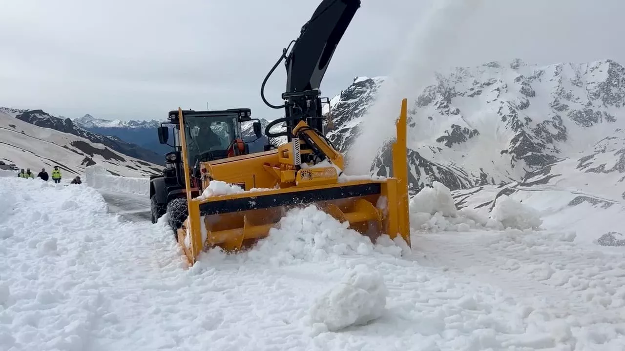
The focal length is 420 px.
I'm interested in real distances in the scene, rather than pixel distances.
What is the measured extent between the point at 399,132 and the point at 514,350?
302 centimetres

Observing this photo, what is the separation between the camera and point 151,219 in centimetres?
973

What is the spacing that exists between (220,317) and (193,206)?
5.66ft

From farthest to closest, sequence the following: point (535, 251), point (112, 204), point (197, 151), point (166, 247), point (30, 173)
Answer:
point (30, 173)
point (112, 204)
point (197, 151)
point (166, 247)
point (535, 251)

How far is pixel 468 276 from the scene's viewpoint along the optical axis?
4.30 m

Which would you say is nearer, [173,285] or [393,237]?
[173,285]

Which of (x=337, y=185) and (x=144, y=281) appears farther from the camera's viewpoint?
(x=337, y=185)

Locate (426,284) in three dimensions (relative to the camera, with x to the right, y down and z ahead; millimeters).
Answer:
(1054, 1013, 3881)

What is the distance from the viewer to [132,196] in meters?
15.8

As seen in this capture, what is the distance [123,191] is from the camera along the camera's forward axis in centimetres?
1984

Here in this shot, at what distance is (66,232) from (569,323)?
286 inches

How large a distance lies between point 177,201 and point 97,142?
45.0 metres

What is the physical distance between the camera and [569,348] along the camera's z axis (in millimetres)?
2633

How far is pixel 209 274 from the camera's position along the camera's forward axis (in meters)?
4.33

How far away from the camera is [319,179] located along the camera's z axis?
17.5 feet

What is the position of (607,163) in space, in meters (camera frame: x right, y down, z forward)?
(12.24, -0.50, 17.36)

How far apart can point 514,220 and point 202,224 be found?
4659mm

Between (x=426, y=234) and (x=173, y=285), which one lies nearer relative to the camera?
(x=173, y=285)

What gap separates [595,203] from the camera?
1309cm

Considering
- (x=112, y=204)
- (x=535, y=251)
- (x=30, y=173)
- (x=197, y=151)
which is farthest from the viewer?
(x=30, y=173)

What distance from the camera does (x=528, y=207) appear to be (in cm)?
658

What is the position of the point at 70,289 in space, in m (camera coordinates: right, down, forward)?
(-2.22, 1.05, 3.83)

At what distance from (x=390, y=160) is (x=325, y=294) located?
10.7ft
